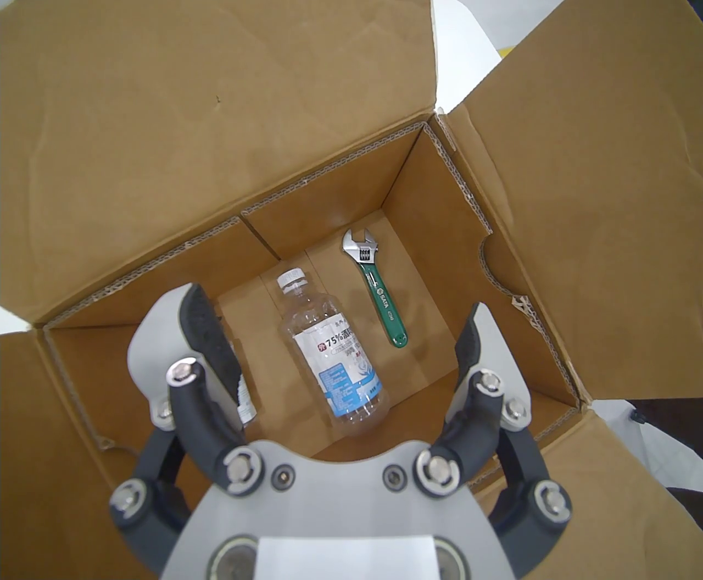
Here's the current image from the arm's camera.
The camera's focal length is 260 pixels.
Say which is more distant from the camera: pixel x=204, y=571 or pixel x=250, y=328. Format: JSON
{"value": "pixel x=250, y=328"}
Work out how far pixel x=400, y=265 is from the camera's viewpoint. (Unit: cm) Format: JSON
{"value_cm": 29}
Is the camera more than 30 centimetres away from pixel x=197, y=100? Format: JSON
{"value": false}
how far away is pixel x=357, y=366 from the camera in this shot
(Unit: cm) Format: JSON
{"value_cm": 25}
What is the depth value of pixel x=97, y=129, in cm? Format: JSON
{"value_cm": 11}
